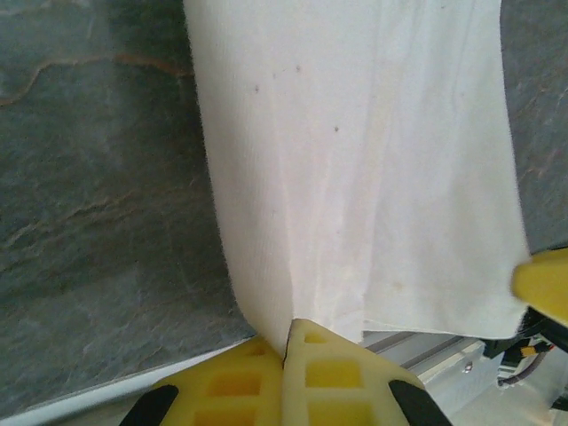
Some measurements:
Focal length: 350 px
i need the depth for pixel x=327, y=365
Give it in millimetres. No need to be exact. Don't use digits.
seventy millimetres

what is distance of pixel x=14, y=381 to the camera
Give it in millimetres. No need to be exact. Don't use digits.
one hundred seven millimetres

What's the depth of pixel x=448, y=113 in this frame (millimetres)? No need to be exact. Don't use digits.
one hundred eighty-seven millimetres

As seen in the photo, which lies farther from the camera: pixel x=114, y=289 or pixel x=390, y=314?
pixel x=390, y=314

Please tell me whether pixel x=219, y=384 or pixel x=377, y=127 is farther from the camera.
pixel x=377, y=127

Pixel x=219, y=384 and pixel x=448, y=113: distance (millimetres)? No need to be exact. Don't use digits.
one hundred eighty-one millimetres

